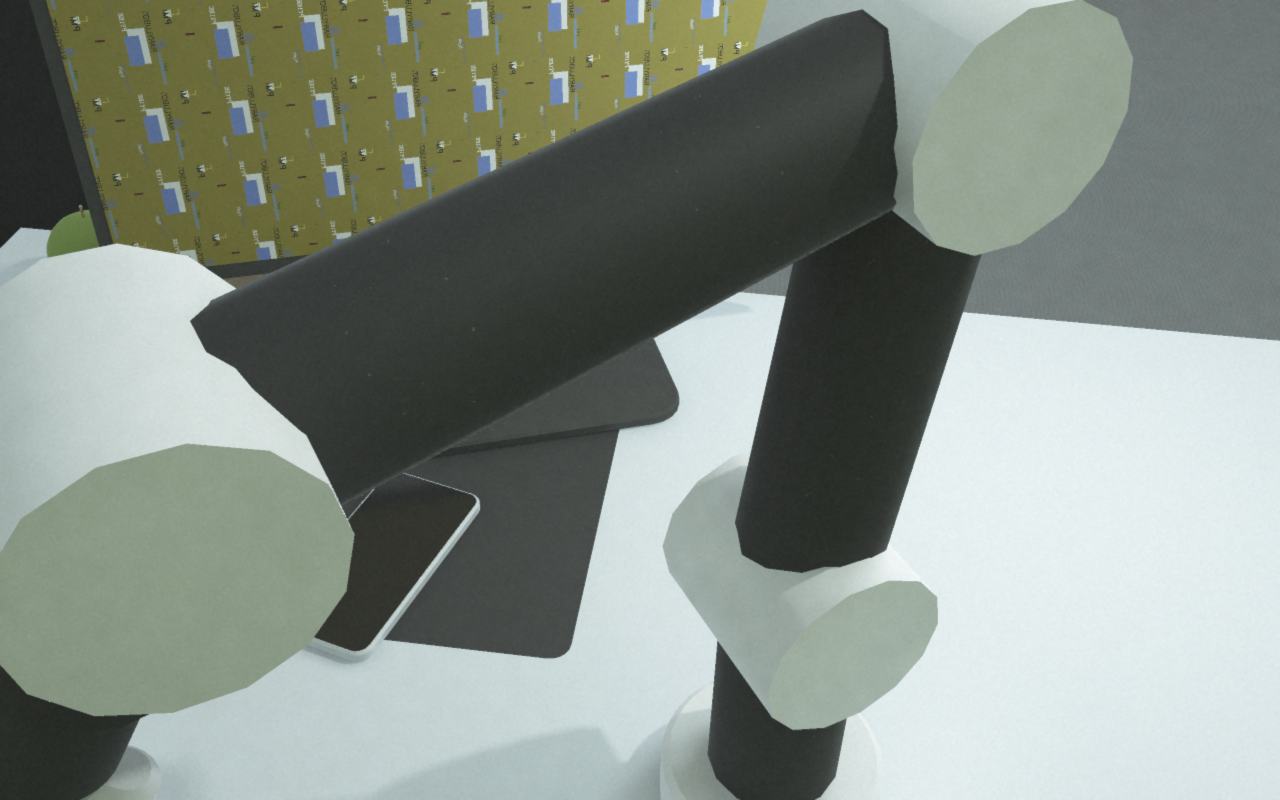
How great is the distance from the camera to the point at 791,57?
15.95 inches

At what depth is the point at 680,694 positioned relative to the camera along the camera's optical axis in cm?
74.4

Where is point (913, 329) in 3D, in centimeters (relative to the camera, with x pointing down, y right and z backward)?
(-2.6, 10.1, -47.1)

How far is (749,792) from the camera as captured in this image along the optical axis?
64.2cm

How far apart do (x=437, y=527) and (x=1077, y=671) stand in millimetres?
409

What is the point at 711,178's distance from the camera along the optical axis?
0.380 metres

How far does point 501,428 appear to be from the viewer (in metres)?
0.913

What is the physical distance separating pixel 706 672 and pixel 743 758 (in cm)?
13.1

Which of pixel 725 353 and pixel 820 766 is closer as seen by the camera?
pixel 820 766

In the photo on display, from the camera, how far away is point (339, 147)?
32.51 inches

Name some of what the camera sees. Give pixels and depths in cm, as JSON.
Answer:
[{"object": "phone", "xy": [393, 559], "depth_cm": 81.2}]

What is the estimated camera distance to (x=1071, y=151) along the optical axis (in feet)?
1.416

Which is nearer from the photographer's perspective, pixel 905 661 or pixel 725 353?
pixel 905 661

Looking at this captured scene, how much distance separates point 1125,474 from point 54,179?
205.5cm

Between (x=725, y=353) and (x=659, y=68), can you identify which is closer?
(x=659, y=68)

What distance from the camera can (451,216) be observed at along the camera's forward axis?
0.364 metres

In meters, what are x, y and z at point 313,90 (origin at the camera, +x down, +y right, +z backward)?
(-0.194, -0.204, -0.798)

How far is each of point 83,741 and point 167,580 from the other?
9.6cm
